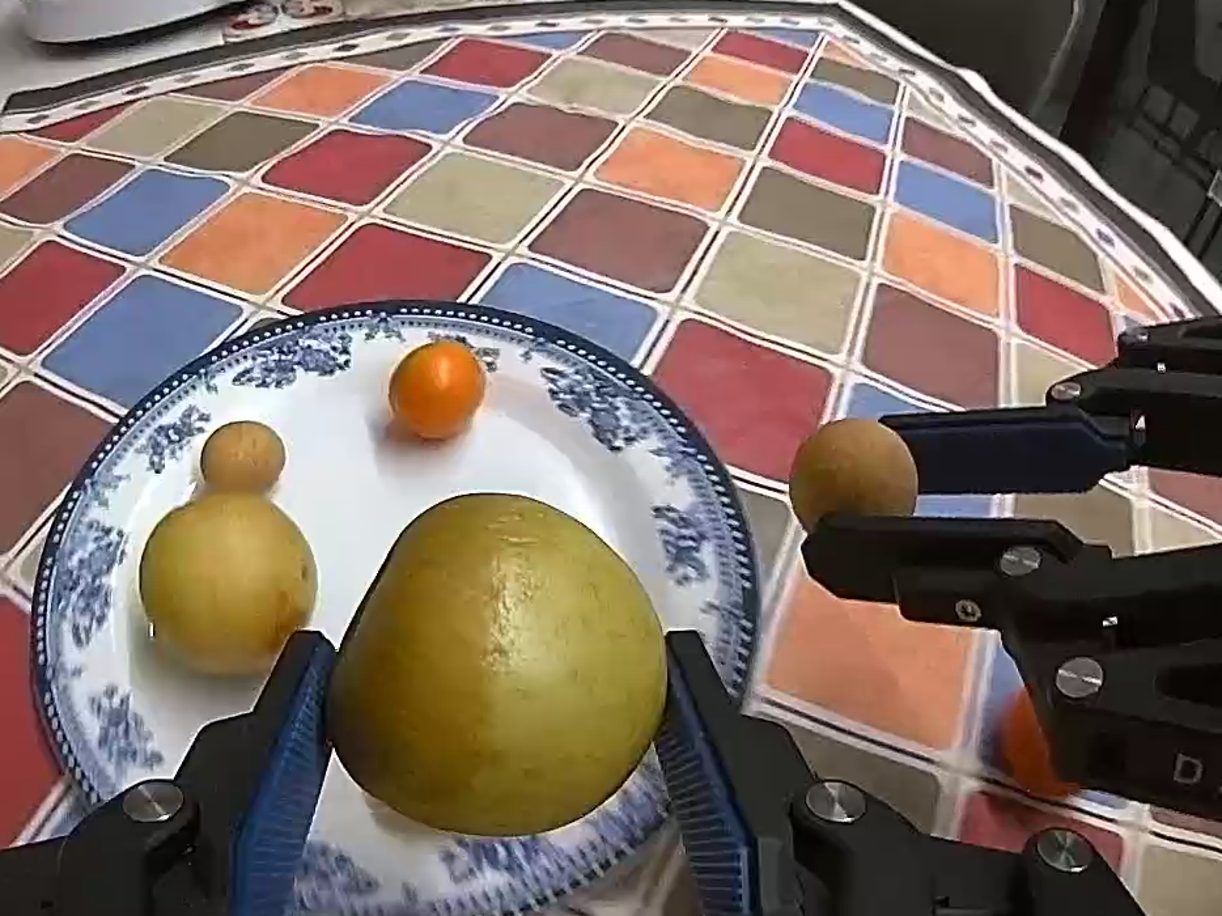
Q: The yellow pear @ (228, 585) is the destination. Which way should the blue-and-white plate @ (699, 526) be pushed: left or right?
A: left
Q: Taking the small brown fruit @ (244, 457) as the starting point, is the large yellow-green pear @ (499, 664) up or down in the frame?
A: down
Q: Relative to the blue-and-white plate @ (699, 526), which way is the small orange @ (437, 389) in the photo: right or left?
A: left
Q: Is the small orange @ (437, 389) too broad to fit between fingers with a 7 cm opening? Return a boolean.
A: False
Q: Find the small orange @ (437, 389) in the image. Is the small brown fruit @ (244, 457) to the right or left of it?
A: left
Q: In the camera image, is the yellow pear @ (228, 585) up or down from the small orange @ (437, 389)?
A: down
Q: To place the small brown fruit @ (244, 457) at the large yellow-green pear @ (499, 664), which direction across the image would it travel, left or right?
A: right
